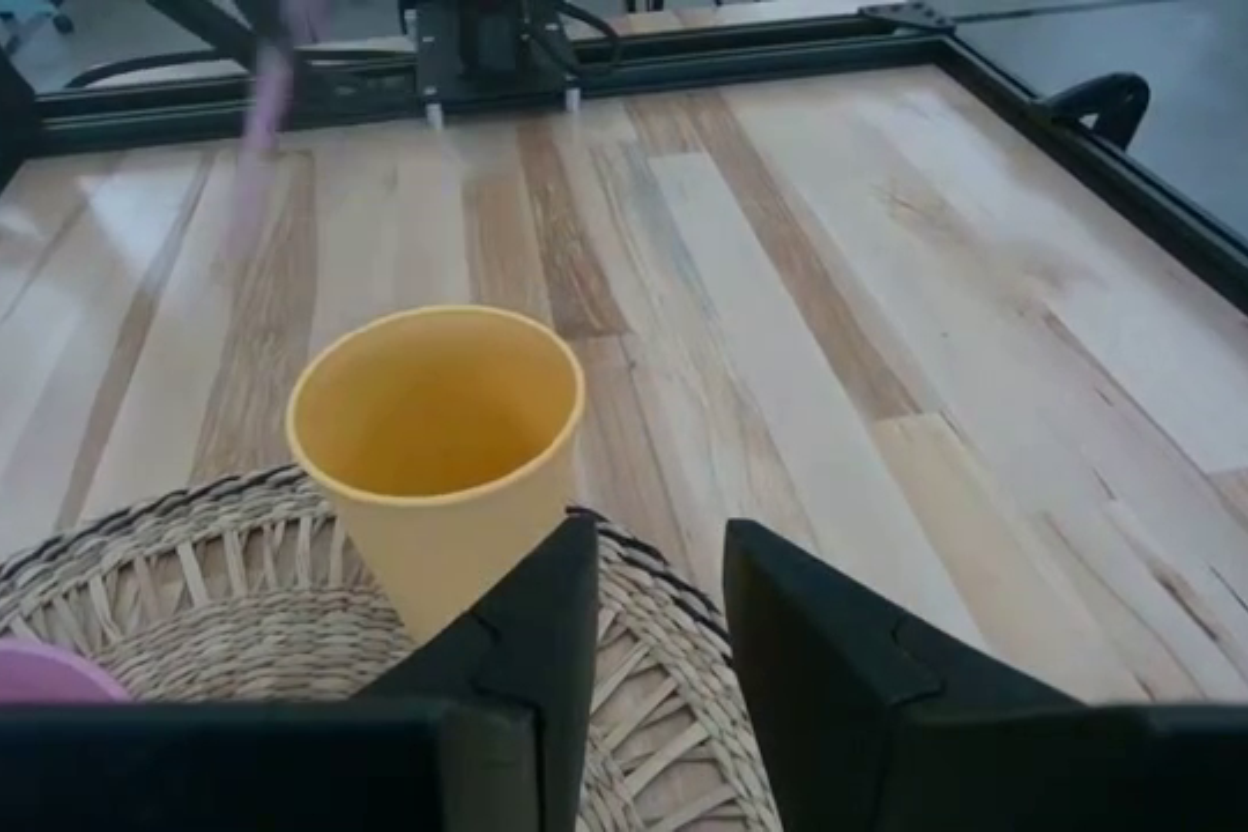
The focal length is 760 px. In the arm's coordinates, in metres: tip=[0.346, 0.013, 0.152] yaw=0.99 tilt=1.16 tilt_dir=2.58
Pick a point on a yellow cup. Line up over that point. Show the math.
Yellow cup: at (437, 403)
Going straight down, the gripper lands: below the image
Error right in the image: about -0.065 m
Error up in the image: about 0.109 m
Image right, in the arm's axes = (cos(yaw), sin(yaw)) = (cos(0.99), sin(0.99)) = (0.549, 0.836)
Image up, in the arm's axes = (-sin(yaw), cos(yaw)) = (-0.836, 0.549)
Move = error right * image right + error up * image up = -0.065 * (0.549, 0.836) + 0.109 * (-0.836, 0.549) = (-0.127, 0.006) m
Goal = tip + move = (0.346, 0.013) + (-0.127, 0.006) = (0.219, 0.019) m
Length of the move = sqrt((-0.127)^2 + 0.006^2) = 0.127 m
Lined up to begin with (within 0.02 m)? 0.127 >= 0.02, so no
